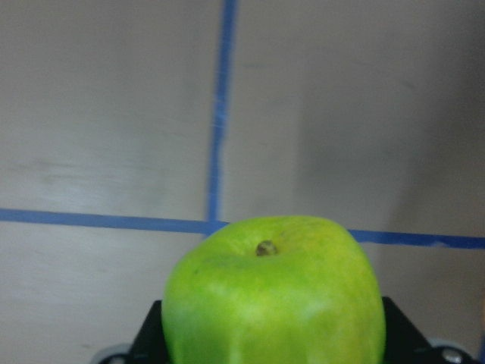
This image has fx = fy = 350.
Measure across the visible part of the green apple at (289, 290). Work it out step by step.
Physical span ≈ 10.1 cm
Edge pixels: (165, 290), (378, 290)
Apparent span = 378 - 165 = 213 px
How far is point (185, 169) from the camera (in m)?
0.257
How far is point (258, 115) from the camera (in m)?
0.250
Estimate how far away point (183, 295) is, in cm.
13.6
